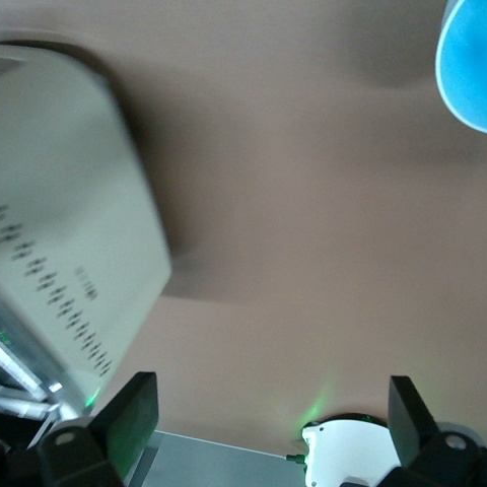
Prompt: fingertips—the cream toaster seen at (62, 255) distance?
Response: 17.8 centimetres

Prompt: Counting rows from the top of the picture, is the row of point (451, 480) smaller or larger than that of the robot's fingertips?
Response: larger

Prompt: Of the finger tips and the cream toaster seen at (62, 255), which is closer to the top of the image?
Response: the cream toaster seen at (62, 255)

